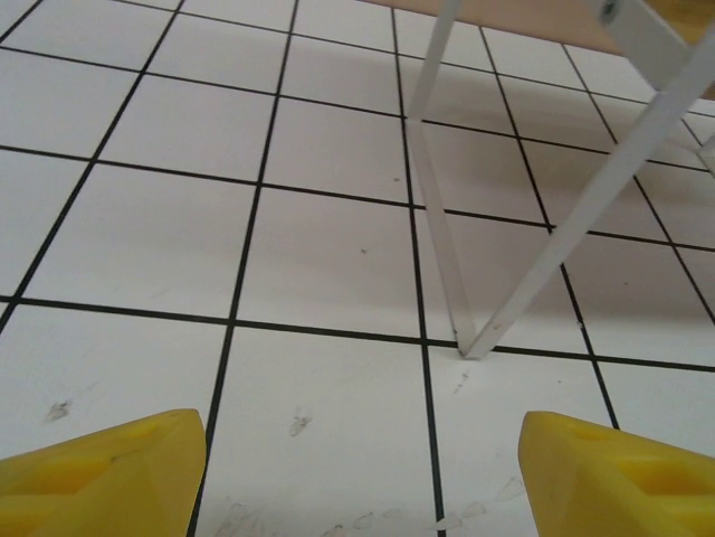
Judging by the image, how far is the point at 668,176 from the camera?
37.7cm

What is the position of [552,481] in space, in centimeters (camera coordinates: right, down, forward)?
(3.6, 3.8, 8.0)

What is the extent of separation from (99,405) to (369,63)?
0.341 metres

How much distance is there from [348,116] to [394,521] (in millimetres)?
273

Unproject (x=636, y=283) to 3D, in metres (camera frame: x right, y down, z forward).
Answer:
(0.187, 0.008, 0.291)

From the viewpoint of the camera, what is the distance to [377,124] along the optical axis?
13.38 inches

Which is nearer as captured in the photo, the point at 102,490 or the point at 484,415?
the point at 102,490

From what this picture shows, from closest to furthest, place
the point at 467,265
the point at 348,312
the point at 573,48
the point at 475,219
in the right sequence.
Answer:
the point at 348,312
the point at 467,265
the point at 475,219
the point at 573,48

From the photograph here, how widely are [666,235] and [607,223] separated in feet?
0.163

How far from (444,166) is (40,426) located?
281mm

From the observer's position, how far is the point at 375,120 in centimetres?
34.4

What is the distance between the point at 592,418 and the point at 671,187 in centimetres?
25.0

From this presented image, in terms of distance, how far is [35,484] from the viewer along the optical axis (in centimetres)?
6.6

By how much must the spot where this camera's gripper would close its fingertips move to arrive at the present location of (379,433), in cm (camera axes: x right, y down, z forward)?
(0.9, 4.0, 10.7)

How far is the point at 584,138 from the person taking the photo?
38.8cm

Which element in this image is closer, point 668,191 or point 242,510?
point 242,510

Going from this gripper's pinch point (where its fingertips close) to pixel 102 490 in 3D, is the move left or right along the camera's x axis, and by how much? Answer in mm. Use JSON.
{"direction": "left", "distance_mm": 37}

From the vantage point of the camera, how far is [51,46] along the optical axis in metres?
0.322

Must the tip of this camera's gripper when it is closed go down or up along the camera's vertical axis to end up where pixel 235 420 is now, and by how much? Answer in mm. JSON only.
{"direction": "down", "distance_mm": 31}

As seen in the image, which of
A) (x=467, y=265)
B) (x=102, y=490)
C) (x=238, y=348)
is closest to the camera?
(x=102, y=490)

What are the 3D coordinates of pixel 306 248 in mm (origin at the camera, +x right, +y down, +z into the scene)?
(-28, -13, 256)

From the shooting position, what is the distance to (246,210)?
0.867 ft

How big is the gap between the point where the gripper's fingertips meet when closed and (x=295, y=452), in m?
0.108

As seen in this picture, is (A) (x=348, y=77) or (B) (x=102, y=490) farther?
(A) (x=348, y=77)

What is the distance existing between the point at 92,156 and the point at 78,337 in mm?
125

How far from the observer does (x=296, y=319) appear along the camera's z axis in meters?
0.227

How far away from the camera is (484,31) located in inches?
18.86
